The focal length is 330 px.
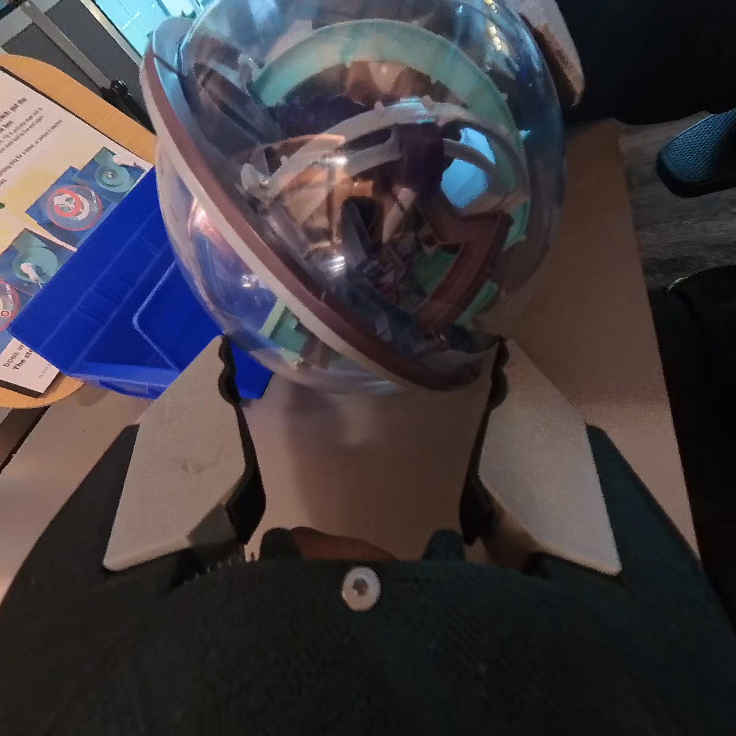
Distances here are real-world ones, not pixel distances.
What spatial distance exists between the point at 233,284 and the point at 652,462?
0.529ft

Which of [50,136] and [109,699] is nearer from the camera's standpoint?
[109,699]

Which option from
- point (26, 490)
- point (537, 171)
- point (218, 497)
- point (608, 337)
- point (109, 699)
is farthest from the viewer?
point (26, 490)

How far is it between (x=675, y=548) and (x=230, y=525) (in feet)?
0.275

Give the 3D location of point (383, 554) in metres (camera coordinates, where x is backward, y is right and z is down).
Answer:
(-0.152, 0.007, 0.085)

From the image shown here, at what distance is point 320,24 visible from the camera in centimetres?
7.8

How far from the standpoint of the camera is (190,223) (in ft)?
0.272

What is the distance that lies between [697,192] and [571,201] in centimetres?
15.5

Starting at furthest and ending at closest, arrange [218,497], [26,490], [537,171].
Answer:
1. [26,490]
2. [537,171]
3. [218,497]

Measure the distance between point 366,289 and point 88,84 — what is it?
970mm

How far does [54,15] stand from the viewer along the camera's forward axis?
23.20 inches

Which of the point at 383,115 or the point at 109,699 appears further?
the point at 383,115

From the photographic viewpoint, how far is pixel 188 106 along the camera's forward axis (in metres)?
0.074

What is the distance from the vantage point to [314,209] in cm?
7.4

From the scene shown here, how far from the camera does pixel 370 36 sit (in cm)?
7.7

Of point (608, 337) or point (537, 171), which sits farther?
point (608, 337)

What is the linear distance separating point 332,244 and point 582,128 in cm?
27.3

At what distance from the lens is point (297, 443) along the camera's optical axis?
206 millimetres

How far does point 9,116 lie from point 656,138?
1.715 metres

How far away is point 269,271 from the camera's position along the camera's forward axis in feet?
0.222

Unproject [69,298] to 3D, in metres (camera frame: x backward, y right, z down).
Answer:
(-0.291, -0.270, -0.063)

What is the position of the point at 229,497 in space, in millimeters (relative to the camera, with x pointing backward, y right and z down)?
(-67, -28, 26)

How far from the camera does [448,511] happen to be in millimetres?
150
